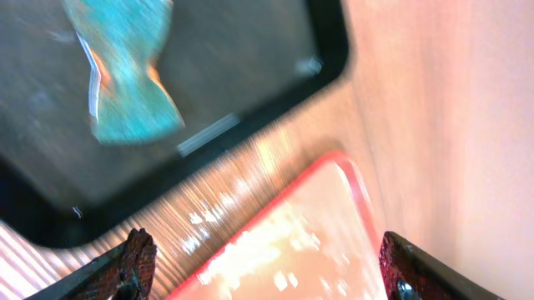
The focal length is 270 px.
Q1. you need to point at the tray at column 254, row 53 - up or down in your camera picture?
A1. up

Q2. how much to nudge the hand left or right for the tray at column 254, row 53
Write numbers in words.
A2. left one centimetre

Q3. camera to the tray at column 254, row 53 distance pls
Write numbers in words.
A3. twenty-three centimetres

